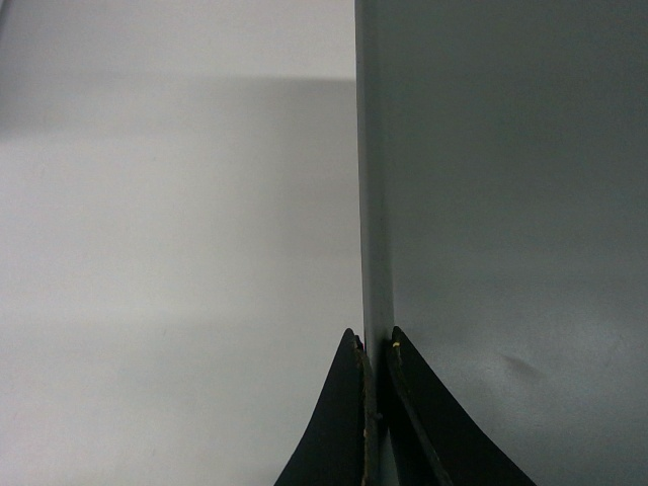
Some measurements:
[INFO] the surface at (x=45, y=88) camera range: 0.283 m
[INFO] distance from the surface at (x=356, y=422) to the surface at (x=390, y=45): 0.130 m
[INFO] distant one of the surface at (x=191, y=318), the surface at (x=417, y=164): The surface at (x=191, y=318)
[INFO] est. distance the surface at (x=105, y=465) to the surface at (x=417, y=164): 0.203 m
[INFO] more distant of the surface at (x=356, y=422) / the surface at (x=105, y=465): The surface at (x=105, y=465)
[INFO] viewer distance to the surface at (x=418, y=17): 0.147 m
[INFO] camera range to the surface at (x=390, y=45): 0.147 m
